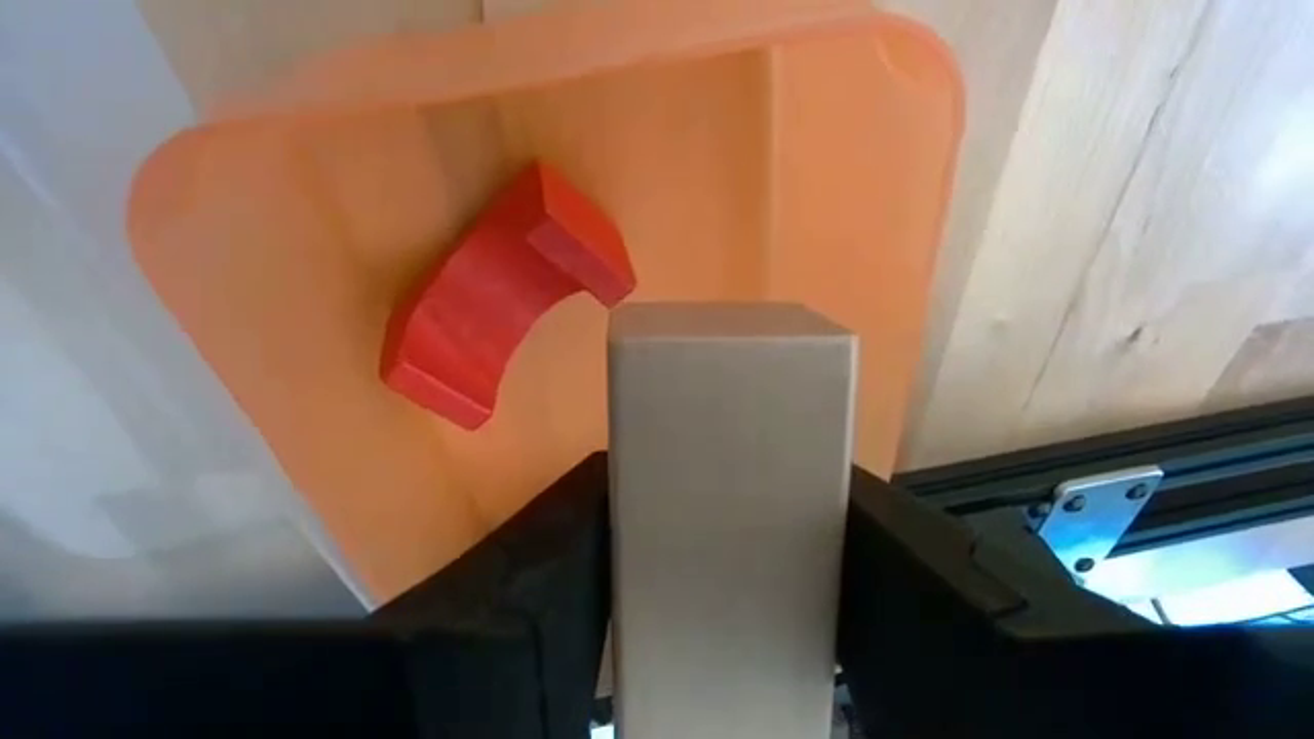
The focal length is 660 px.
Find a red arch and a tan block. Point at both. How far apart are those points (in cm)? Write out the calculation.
Red arch: pixel (504, 288), depth ≈ 16.8 cm
Tan block: pixel (731, 411), depth ≈ 7.9 cm
Gap in the image plane ≈ 5.4 cm
Depth gap = 16.8 - 7.9 = 8.9 cm
Distance = sqrt(gap in the image plane^2 + depth gap^2) = sqrt(5.4^2 + 8.9^2) = 10.4 cm
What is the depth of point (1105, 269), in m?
0.232
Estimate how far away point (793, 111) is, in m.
0.172
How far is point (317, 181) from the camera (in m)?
0.158
